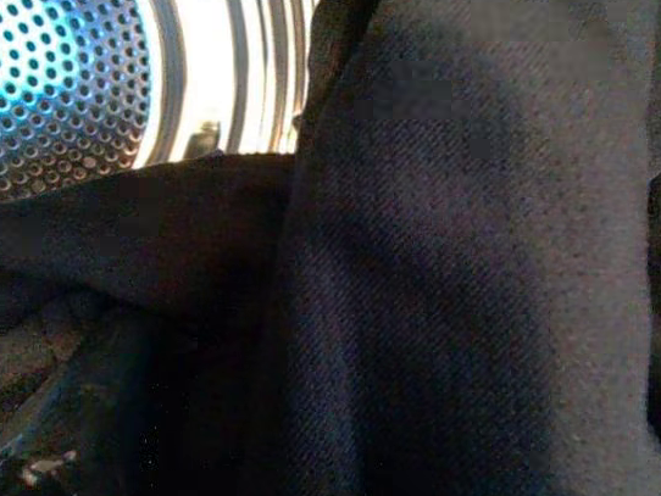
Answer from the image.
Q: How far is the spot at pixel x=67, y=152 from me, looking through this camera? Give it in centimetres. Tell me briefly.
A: Somewhere near 39.8 cm.
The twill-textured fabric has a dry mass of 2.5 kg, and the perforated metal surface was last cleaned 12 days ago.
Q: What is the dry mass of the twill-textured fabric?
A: The dry mass of the twill-textured fabric is 2.5 kg.
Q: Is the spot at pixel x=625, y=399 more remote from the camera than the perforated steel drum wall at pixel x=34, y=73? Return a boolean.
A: false
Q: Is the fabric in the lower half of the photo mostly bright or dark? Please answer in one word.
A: Dark
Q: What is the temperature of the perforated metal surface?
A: The temperature of the perforated metal surface cannot be determined from the photo.
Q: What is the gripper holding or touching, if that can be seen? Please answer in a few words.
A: No gripper is clearly visible
